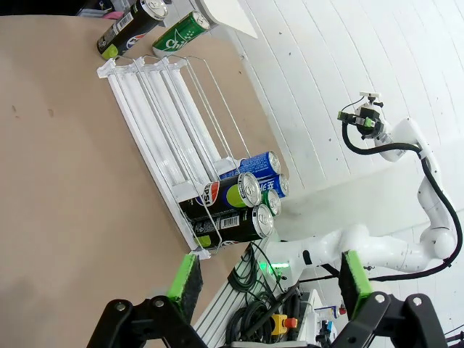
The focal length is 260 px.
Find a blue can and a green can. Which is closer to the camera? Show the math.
Blue can: pixel (263, 164), depth ≈ 52.4 cm
Green can: pixel (270, 196), depth ≈ 46.9 cm
Depths: 46.9 < 52.4
Answer: green can
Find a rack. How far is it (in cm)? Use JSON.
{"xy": [164, 121], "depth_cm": 48.2}
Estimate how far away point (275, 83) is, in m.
1.89
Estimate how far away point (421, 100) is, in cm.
148.6
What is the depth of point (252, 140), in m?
0.83
